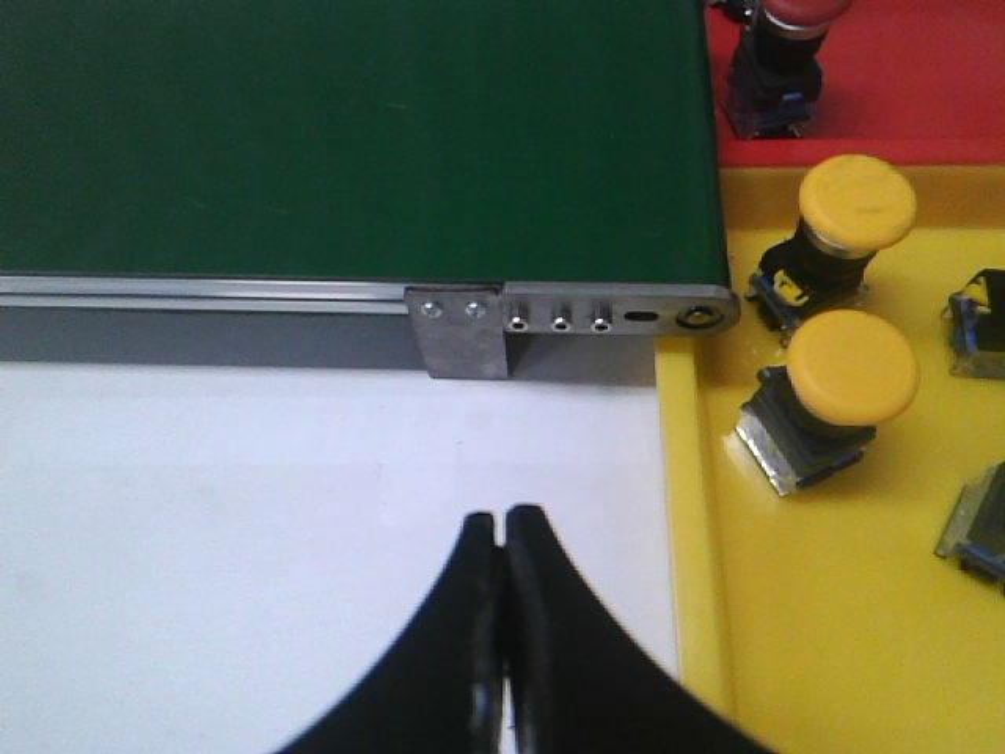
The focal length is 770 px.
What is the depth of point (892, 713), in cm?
26.1
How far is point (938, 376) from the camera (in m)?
0.31
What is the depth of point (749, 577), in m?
0.28
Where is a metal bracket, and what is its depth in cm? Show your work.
Pixel: (456, 318)
Opposite edges: (415, 333), (503, 333)
Span in pixels = 503 - 415 = 88 px
Real span ≈ 3.3 cm
Depth = focal length · real span / span in pixels = 770 · 3.3 / 88 = 28.9 cm
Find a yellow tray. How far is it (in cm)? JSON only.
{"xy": [833, 635], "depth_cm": 27.4}
